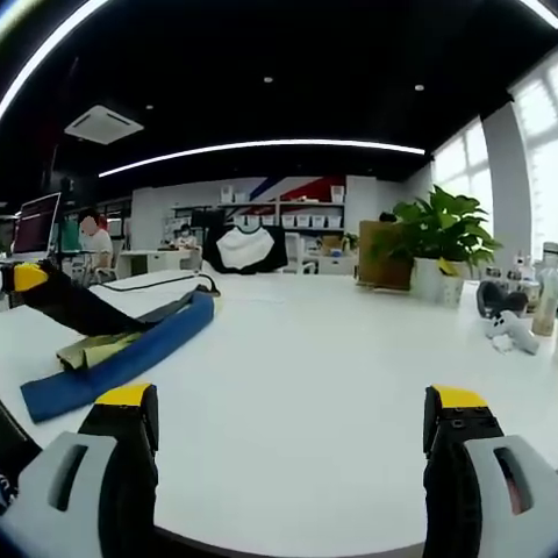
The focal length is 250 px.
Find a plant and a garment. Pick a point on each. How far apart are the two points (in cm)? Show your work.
Plant: at (440, 227), depth ≈ 59.6 cm
Garment: at (233, 250), depth ≈ 130.4 cm
Gap in the image plane ≈ 73.9 cm
Depth gap = 130.4 − 59.6 = 70.8 cm
Total distance = √(gap in the image plane² + depth gap²) = √(73.9² + 70.8²) = 102.3 cm
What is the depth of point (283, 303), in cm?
61.4
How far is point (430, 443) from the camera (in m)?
0.067
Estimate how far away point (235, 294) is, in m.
0.706
